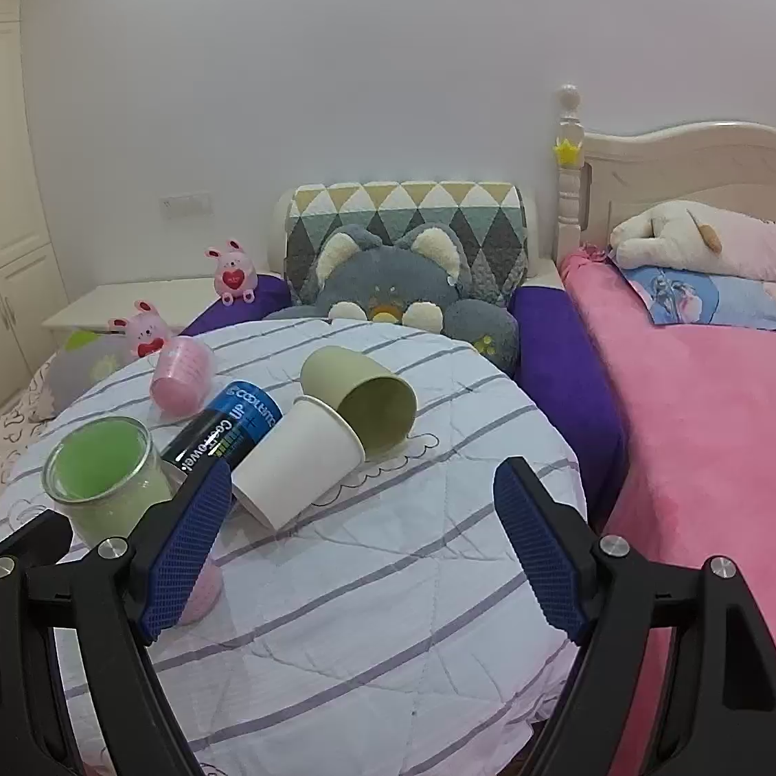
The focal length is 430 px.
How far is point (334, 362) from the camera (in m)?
0.363
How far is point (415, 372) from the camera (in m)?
0.453
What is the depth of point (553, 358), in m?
0.708
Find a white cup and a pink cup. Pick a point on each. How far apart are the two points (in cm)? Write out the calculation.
White cup: pixel (313, 448), depth ≈ 29.0 cm
Pink cup: pixel (183, 371), depth ≈ 40.9 cm
Offset across the image ≈ 15.6 cm
Depth offset = 40.9 - 29.0 = 11.9 cm
Straight-line distance = √(offset across the image² + depth offset²) = √(15.6² + 11.9²) = 19.6 cm
